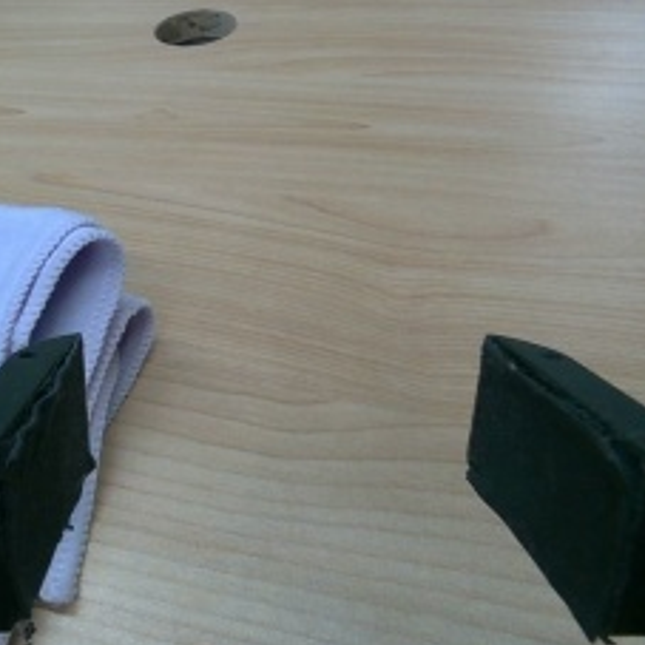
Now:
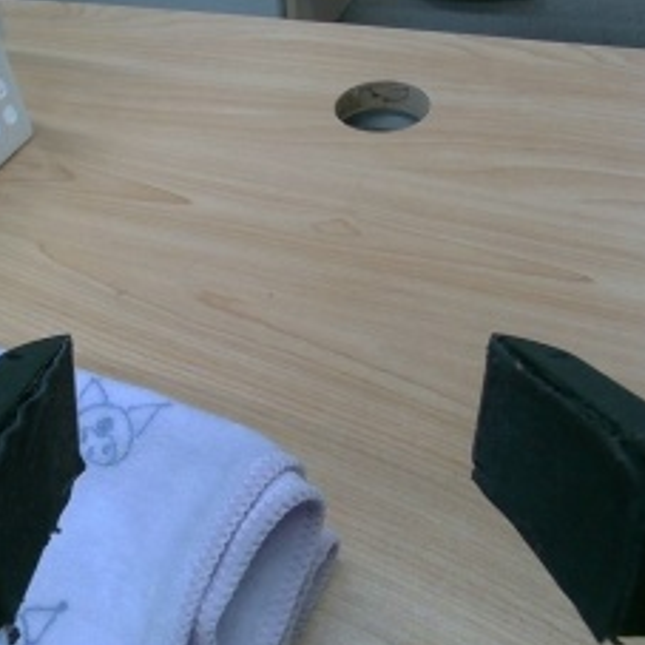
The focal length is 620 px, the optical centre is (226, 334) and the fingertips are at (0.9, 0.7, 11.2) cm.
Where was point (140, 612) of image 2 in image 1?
out of view
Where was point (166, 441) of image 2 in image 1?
out of view
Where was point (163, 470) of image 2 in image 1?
out of view
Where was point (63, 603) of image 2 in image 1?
out of view
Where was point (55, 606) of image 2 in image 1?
out of view
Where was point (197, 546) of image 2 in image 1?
[11, 290]
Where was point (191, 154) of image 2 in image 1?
[24, 78]
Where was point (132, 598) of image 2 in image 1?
out of view
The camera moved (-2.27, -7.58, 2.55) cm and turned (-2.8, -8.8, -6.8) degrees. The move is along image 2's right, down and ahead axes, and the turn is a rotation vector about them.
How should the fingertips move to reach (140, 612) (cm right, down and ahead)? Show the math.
Match in image 1: out of view, so can't triangulate
Depth ≈ 15.2 cm
Right of the camera = (x - centre x) * depth / focal length = (140 - 226) * 15.2 / 620 = -2.1 cm
Down from the camera = (y - centre y) * depth / focal length = (612 - 334) * 15.2 / 620 = 6.8 cm
From the fingertips = (right, down, depth) - fingertips = (-2.1, 6.8, 15.2) - (0.9, 0.7, 11.2) = (-3.0, 6.1, 4.0) cm
Between the fingers? no
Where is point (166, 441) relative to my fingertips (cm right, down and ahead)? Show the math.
Match in image 1: out of view, so can't triangulate
Depth ≈ 16.7 cm
Right of the camera = (x - centre x) * depth / focal length = (166 - 226) * 16.7 / 620 = -1.6 cm
Down from the camera = (y - centre y) * depth / focal length = (441 - 334) * 16.7 / 620 = 2.9 cm
From the fingertips = (right, down, depth) - fingertips = (-1.6, 2.9, 16.7) - (0.9, 0.7, 11.2) = (-2.5, 2.2, 5.5) cm
Between the fingers? no
